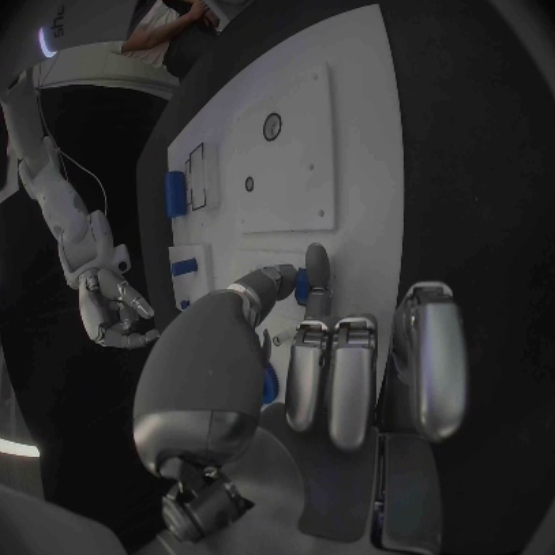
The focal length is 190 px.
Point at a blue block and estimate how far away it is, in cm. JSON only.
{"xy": [175, 182], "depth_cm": 23.6}
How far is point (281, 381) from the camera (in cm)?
21.3
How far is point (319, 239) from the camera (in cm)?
14.9
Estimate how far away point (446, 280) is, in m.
0.099
